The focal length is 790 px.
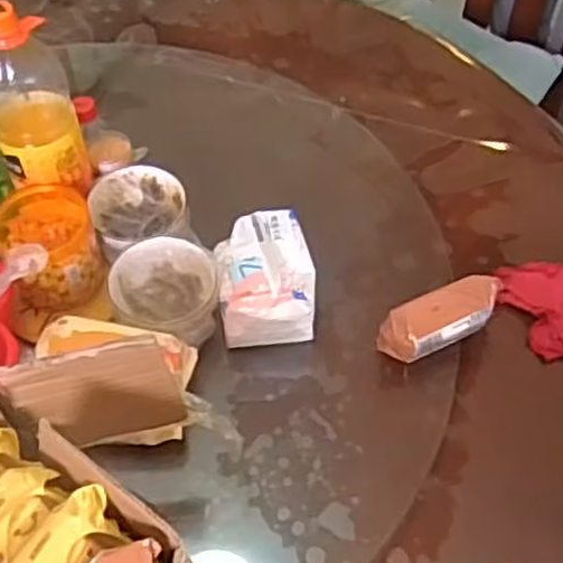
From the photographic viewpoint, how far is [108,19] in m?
1.208

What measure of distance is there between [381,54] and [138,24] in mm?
367

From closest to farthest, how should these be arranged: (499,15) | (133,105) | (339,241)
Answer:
(339,241)
(133,105)
(499,15)

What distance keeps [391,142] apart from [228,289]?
0.381 meters

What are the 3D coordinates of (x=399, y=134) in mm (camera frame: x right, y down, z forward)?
(159, -198, 1066)

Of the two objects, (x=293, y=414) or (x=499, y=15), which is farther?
(x=499, y=15)

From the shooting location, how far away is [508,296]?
2.957 ft

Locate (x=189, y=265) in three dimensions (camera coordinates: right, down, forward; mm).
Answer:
(-96, -16, 826)

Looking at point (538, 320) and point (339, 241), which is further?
point (339, 241)

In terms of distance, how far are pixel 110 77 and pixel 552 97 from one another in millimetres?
939

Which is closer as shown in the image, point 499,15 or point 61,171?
point 61,171

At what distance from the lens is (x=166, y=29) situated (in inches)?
46.63

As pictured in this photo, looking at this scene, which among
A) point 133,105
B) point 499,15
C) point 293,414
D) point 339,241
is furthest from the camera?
point 499,15

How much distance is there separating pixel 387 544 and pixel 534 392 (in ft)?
0.810

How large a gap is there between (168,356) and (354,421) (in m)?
0.203

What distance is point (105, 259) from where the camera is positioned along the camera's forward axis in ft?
2.796

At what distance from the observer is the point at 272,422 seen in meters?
0.809

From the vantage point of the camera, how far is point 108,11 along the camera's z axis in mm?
1222

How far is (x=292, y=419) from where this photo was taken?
81.2cm

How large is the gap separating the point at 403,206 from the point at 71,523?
0.576 metres

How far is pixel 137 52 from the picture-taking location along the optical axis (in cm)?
113.6

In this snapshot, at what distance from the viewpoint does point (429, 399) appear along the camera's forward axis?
2.684 ft

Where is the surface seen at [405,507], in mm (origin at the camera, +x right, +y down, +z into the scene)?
(119, 217, 753)
